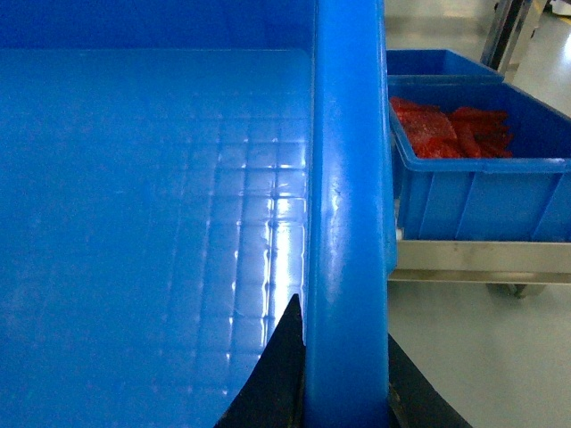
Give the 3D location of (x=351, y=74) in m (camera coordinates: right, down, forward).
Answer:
(0.015, -0.036, 0.088)

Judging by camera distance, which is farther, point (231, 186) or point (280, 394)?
point (231, 186)

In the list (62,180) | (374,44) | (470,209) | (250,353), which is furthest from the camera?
(470,209)

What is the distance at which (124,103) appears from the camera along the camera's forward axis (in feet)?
0.917

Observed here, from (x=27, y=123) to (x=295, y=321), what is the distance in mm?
311

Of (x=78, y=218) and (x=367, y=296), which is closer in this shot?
(x=367, y=296)

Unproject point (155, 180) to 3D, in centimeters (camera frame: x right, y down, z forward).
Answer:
(-9.9, -3.0, 26.0)

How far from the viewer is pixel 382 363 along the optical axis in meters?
0.068

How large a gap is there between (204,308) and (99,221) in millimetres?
102

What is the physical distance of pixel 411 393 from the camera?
0.063 metres

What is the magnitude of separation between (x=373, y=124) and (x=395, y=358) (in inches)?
2.06

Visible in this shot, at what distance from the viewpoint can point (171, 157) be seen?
264 mm

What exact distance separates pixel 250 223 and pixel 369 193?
0.570 feet

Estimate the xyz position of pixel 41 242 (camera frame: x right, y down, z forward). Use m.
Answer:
(-0.174, 0.014, 0.249)

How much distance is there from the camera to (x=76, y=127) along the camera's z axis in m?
0.276

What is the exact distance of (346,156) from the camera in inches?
3.26

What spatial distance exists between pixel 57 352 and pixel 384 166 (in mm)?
235

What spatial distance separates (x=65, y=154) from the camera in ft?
0.888

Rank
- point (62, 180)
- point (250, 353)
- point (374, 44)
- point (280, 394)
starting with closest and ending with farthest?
point (280, 394)
point (374, 44)
point (250, 353)
point (62, 180)

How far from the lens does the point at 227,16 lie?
0.926 ft

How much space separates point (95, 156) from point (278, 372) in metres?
0.260

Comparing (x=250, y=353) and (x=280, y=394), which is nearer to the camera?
(x=280, y=394)

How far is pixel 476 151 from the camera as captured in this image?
31.87 inches
